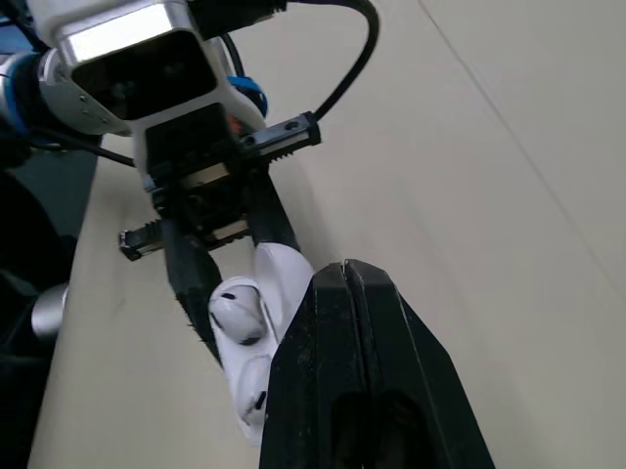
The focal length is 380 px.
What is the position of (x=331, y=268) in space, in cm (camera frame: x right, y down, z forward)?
(0.4, 0.7, 9.2)

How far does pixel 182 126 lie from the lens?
0.156 m

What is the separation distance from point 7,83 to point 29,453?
0.239 meters

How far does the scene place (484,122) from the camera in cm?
34.5

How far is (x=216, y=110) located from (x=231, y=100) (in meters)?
0.011

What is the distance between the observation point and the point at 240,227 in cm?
18.2

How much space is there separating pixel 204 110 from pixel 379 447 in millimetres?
138

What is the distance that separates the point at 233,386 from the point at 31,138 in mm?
272

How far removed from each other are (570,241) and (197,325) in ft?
0.879

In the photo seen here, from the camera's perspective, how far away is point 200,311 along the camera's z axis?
0.137 meters

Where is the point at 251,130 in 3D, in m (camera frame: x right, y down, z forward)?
(-0.031, -0.052, 0.185)

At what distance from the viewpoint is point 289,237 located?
0.484 ft

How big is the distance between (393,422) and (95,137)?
32.4cm

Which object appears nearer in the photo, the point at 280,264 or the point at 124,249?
the point at 280,264

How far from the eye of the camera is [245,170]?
0.539 feet

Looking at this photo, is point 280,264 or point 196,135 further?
point 196,135

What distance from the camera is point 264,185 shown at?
0.164 meters

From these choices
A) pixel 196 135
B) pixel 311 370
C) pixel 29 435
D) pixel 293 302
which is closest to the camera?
pixel 311 370

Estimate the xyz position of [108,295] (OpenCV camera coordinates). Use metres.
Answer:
(-0.156, 0.044, 0.286)

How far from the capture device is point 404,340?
0.066 m

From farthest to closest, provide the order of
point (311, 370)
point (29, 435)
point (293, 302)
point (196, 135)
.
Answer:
point (29, 435) > point (196, 135) > point (293, 302) > point (311, 370)

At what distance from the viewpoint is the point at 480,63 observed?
1.285 feet

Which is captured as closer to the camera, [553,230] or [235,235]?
[235,235]
